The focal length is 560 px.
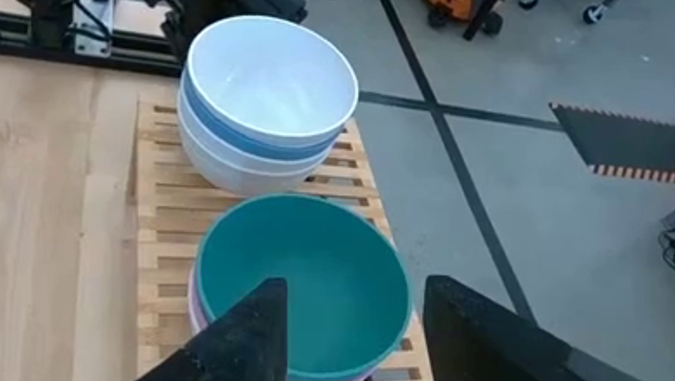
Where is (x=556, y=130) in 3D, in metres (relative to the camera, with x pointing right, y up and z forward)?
(1.084, 0.295, 2.892)

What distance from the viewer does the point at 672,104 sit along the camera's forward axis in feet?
11.62

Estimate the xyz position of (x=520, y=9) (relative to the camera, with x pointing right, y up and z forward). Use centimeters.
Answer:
(115.2, 114.6, 368.7)

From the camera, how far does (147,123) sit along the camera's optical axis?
22.06 inches

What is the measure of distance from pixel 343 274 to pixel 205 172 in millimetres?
155

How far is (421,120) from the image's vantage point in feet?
8.35

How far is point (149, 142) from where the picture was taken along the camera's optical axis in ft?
1.79

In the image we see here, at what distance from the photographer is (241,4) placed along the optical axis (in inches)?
24.37

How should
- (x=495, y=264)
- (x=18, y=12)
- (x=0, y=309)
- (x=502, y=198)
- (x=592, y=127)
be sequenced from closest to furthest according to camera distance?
(x=0, y=309), (x=18, y=12), (x=495, y=264), (x=502, y=198), (x=592, y=127)

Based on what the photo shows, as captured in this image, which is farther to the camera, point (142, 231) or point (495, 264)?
point (495, 264)

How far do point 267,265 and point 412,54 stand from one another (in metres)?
2.61

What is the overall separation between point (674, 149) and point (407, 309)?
10.986 feet

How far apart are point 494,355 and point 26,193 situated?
69.1 centimetres

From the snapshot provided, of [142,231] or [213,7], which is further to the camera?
[213,7]

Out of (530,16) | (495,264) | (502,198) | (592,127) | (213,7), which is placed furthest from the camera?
(530,16)

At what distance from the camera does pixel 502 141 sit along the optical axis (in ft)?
8.76

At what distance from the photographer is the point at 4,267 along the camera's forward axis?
57.9 centimetres

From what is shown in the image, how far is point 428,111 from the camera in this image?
2.60 meters

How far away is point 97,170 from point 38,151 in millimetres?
76

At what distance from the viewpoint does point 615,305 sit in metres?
2.21

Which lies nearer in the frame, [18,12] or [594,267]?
[18,12]

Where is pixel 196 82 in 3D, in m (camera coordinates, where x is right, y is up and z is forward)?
(-0.114, 0.087, 0.450)

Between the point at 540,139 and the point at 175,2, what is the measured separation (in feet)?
7.87
